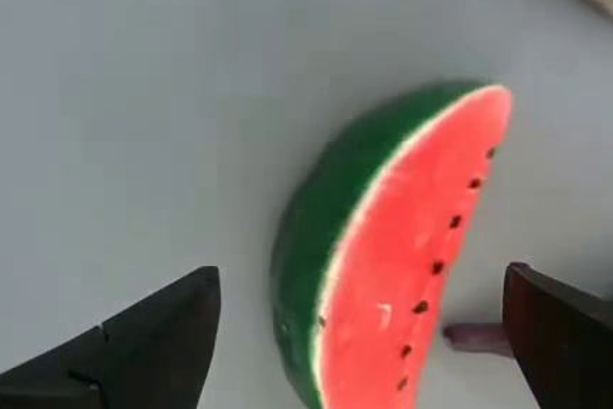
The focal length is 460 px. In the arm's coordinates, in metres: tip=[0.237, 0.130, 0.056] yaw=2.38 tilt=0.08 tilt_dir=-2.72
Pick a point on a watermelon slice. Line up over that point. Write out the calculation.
Watermelon slice: pixel (387, 266)
Going straight down, the gripper lands at: (360, 247)
Error right in the image ~ 0.009 m
Error up in the image ~ -0.009 m
Image right, in the arm's axes = (cos(yaw), sin(yaw)) = (cos(2.38), sin(2.38)) = (-0.724, 0.690)
Image up, in the arm's axes = (-sin(yaw), cos(yaw)) = (-0.690, -0.724)
Move = error right * image right + error up * image up = 0.009 * (-0.724, 0.690) + (-0.009) * (-0.690, -0.724) = (0.000, 0.013) m
Goal = tip + move = (0.237, 0.130) + (0.000, 0.013) = (0.237, 0.143) m
Length of the move = sqrt(0.000**2 + 0.013**2) = 0.013 m
Lined up before the move (within 0.02 m)? 0.013 < 0.02, so yes
